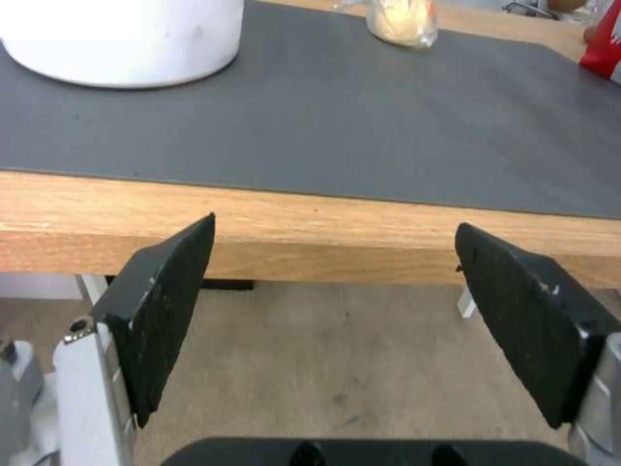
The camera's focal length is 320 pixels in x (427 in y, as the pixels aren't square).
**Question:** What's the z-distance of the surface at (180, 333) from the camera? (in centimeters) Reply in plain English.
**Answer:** Maybe 9.9 cm.

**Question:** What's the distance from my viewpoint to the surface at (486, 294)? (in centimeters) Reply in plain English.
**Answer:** Roughly 10.9 cm.

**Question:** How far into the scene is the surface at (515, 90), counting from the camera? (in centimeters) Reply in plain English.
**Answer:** 35.7 cm.

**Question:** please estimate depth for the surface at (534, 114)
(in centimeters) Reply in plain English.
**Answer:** 31.2 cm or so.

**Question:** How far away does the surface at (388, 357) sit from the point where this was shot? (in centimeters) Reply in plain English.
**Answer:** Roughly 91.5 cm from the viewpoint.

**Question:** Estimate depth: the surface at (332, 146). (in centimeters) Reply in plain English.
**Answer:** The depth is 22.3 cm.

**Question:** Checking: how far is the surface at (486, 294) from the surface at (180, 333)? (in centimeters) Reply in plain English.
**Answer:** Around 10.3 cm.

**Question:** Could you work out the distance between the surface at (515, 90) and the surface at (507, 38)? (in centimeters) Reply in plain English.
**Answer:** ~25.2 cm

